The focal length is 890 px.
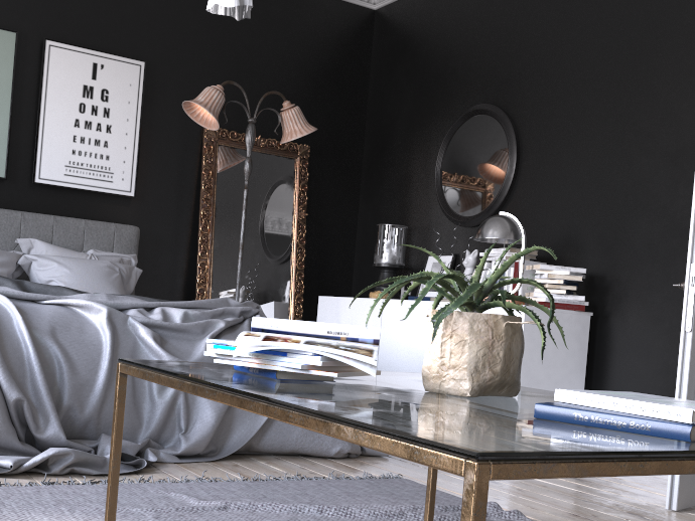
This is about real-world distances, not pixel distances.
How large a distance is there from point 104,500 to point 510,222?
10.9ft

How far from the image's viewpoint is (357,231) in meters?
8.14

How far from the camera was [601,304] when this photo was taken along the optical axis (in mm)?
5643

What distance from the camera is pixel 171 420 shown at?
4.14 m

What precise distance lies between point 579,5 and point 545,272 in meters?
1.88

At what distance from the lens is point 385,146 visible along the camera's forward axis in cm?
790

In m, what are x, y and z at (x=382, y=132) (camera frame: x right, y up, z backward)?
(0.30, 1.12, -7.97)

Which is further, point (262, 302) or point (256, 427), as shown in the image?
point (262, 302)

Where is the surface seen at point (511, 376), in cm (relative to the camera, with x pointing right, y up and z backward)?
(38, -27, -205)

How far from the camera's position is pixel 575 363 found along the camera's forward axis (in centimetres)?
550

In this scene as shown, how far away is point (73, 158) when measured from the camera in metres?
6.74

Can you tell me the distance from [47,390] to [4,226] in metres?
2.94

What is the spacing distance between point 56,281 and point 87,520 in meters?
3.45

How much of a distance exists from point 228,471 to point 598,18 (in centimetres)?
389

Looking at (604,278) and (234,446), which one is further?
(604,278)

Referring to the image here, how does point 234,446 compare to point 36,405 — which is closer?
point 36,405

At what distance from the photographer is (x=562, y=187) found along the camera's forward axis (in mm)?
6052

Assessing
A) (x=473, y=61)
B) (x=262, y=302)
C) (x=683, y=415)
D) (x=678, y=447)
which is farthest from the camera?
(x=262, y=302)

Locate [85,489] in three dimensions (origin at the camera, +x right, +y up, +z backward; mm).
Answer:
(-974, -849, -3240)

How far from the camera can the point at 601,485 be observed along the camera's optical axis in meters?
4.39

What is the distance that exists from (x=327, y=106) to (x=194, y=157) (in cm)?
137

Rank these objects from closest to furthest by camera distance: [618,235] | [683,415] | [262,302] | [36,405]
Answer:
[683,415], [36,405], [618,235], [262,302]

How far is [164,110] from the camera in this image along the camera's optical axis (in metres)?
7.18
